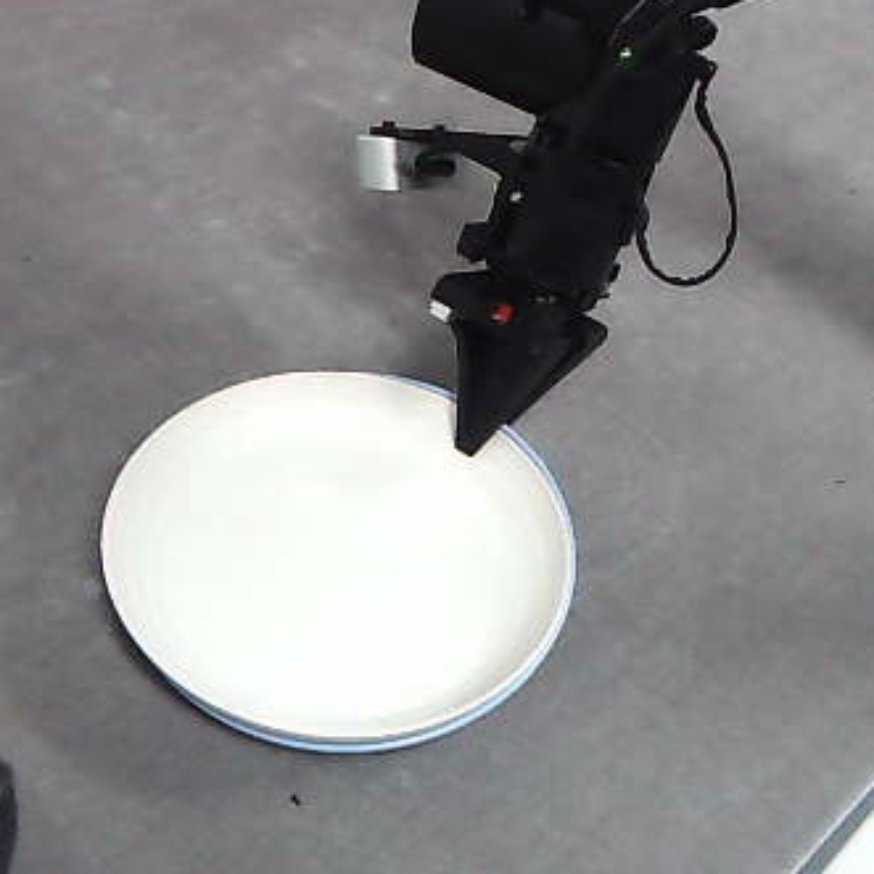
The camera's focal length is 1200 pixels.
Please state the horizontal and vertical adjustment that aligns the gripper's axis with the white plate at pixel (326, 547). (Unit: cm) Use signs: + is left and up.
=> 6.5, -14.5
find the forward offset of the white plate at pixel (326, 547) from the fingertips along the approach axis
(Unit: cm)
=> 40.3
